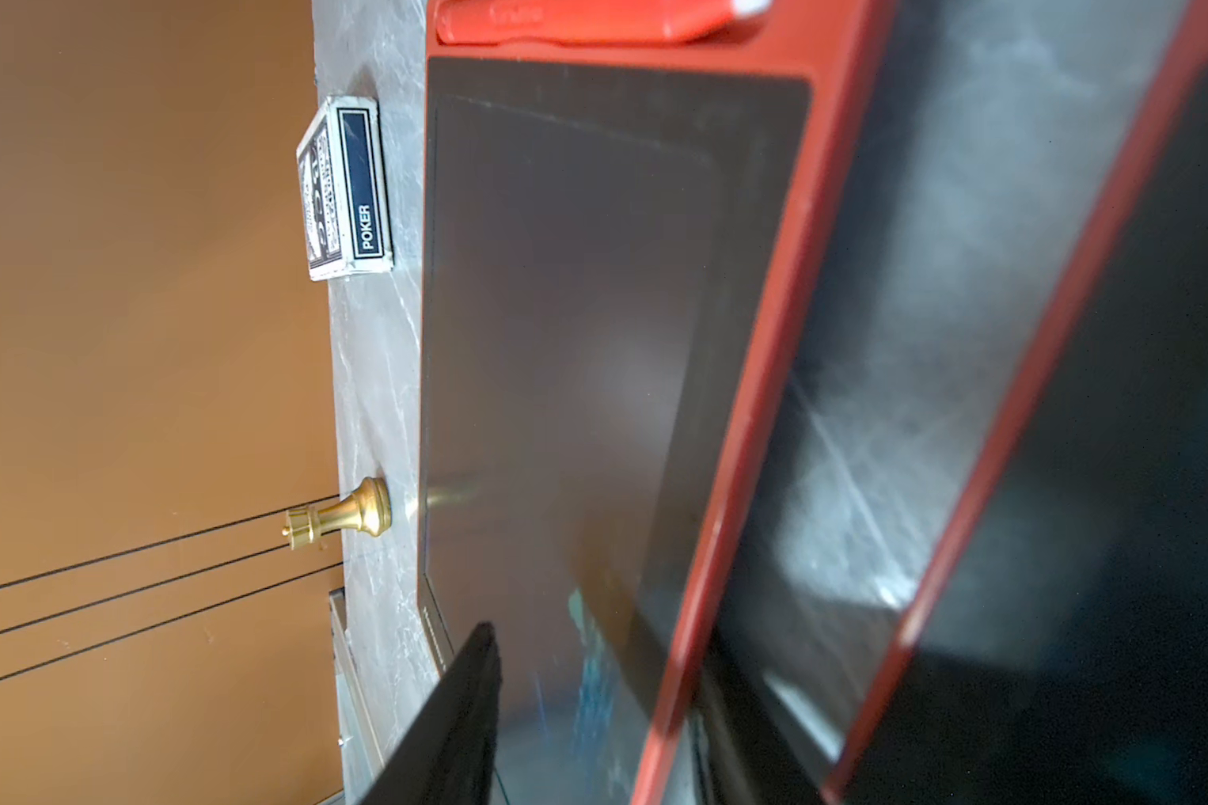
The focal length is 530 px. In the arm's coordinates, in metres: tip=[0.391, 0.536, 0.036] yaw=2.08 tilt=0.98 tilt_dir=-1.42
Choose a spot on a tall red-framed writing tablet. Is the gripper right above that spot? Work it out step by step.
Tall red-framed writing tablet: at (590, 337)
Going straight down, the gripper lands at: (629, 636)
Offset right in the picture: about -0.014 m
Offset up in the picture: about 0.051 m
Picture right, in the arm's axes = (cos(yaw), sin(yaw)) = (cos(2.08), sin(2.08)) = (-0.487, 0.873)
Picture up, in the arm's axes = (-sin(yaw), cos(yaw)) = (-0.873, -0.487)
Move = offset right * picture right + offset up * picture up = -0.014 * (-0.487, 0.873) + 0.051 * (-0.873, -0.487) = (-0.038, -0.037) m
New position = tip + move = (0.391, 0.536) + (-0.038, -0.037) = (0.353, 0.499) m
Length of the move = sqrt((-0.038)^2 + (-0.037)^2) = 0.053 m
Lined up (within 0.02 m)? 0.053 >= 0.02, so no
